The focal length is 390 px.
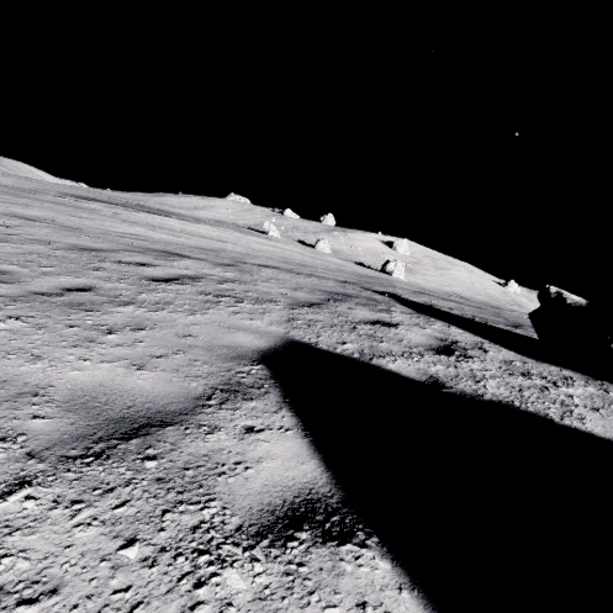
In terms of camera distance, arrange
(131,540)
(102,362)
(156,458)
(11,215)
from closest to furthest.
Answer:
(131,540) < (156,458) < (102,362) < (11,215)

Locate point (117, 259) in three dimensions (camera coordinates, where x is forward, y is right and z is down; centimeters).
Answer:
(672, -317, -80)

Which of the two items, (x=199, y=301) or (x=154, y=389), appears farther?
(x=199, y=301)

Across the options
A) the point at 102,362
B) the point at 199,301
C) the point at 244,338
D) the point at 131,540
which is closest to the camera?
the point at 131,540

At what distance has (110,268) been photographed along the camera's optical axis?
6.02 meters

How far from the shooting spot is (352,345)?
4.51 meters

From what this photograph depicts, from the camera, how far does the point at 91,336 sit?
3.45 m

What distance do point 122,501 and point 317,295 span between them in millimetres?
5378

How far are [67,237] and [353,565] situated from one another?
8.34m

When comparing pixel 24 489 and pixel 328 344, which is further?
pixel 328 344

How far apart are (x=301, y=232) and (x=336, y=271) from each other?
60.1 m

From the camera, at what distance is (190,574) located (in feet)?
4.94

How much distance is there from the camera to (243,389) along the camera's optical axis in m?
3.00

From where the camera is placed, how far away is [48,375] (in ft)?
8.83

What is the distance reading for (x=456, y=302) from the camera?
12.8m

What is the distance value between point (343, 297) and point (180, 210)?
70.2 metres

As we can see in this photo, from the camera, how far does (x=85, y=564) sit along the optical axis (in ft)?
4.86

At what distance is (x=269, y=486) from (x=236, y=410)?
0.75 m

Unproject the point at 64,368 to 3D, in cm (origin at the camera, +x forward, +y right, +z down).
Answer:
(283, -169, 43)

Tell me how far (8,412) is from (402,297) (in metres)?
8.19

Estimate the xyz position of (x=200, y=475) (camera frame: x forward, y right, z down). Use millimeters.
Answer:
(2015, -527, 840)

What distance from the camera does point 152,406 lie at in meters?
2.55

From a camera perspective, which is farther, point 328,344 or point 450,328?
point 450,328
